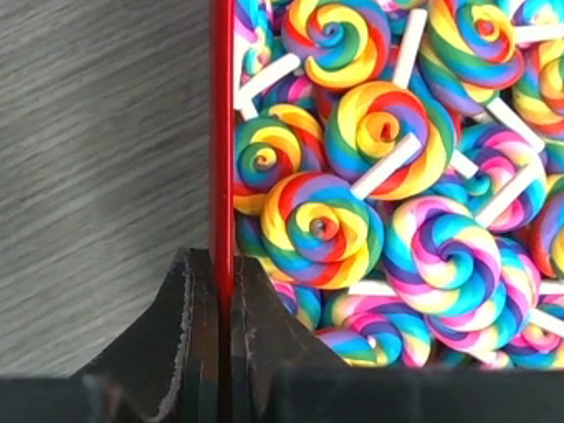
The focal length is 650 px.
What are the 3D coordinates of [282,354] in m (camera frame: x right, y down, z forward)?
(0.000, 0.019, 0.087)

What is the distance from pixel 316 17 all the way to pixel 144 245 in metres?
0.075

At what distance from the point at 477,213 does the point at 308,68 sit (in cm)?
5.4

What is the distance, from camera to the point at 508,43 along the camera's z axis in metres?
0.156

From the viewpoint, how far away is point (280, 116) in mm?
154

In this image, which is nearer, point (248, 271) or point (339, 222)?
point (248, 271)

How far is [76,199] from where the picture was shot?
0.169 m

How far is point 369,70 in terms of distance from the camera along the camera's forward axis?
0.151m

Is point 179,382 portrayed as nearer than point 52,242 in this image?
Yes

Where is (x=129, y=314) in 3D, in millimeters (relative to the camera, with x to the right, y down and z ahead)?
(-42, 28, 178)

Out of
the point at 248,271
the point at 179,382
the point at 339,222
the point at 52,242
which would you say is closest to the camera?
the point at 179,382

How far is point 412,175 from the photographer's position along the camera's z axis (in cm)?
15.3

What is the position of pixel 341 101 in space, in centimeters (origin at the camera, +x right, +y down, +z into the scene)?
(1.4, -2.5, 15.1)

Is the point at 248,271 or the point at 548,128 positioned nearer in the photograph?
the point at 248,271

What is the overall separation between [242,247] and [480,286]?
0.187 feet

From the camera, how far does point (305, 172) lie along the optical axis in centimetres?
15.2

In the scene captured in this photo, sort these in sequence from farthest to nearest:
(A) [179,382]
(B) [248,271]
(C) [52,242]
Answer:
(C) [52,242], (B) [248,271], (A) [179,382]

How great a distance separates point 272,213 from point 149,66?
52 millimetres

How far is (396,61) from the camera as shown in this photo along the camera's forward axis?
0.505ft

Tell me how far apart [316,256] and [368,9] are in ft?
0.191

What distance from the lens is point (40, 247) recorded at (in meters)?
0.170

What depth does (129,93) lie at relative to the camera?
0.165 meters

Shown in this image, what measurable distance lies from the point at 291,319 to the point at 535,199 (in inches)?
3.54
